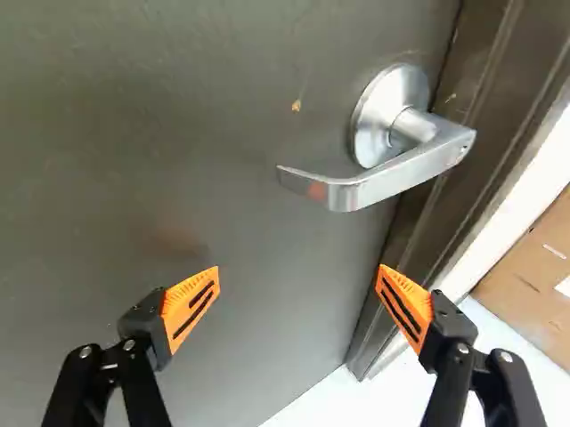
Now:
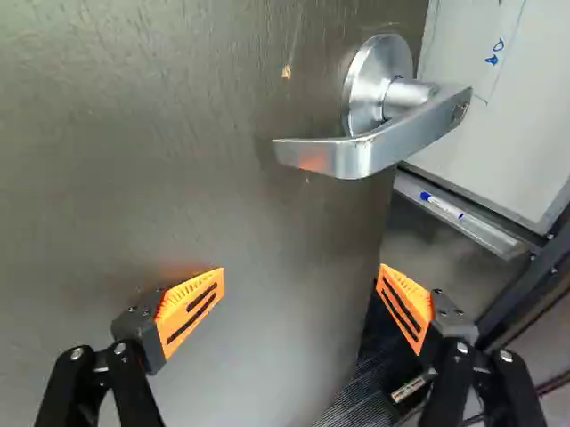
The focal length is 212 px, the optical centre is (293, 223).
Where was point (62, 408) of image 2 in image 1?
on the gripper
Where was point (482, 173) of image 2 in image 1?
hidden
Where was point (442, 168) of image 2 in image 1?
hidden
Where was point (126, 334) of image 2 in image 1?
on the gripper
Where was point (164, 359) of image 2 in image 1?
on the gripper
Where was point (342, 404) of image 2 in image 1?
hidden
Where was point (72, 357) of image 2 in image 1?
on the gripper
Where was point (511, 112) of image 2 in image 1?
hidden
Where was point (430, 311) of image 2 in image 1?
on the gripper
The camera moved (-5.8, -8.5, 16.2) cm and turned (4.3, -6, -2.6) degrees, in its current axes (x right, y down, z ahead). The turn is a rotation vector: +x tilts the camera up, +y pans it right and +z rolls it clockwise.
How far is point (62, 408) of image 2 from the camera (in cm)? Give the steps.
Match in image 1: it moves with the camera, so can't triangulate
Depth by eye ≈ 7.5 cm
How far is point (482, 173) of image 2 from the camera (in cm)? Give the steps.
Match in image 1: hidden, so can't triangulate
Depth by eye ≈ 48.4 cm
